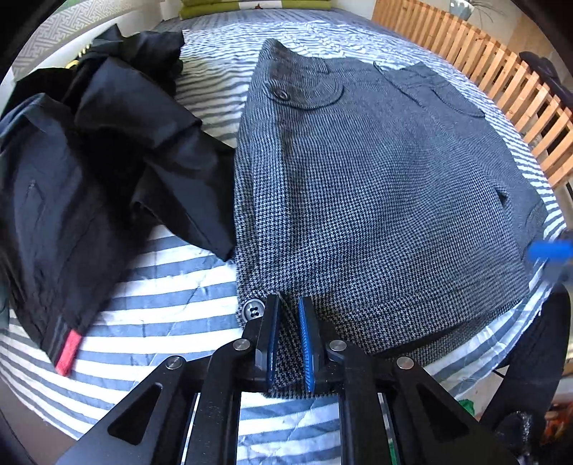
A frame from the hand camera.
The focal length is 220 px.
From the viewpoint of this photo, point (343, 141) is 154 mm away.
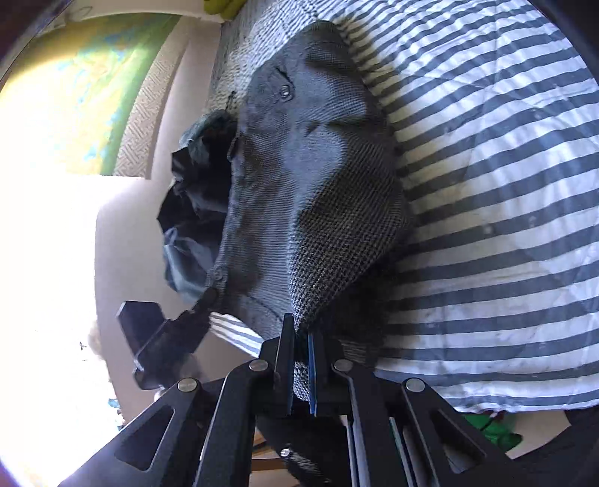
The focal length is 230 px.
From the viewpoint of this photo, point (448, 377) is 124 mm away.
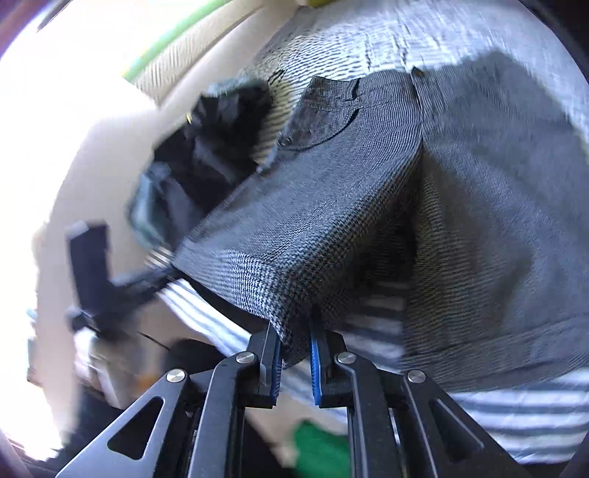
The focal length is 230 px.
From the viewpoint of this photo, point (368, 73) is 268 mm away.
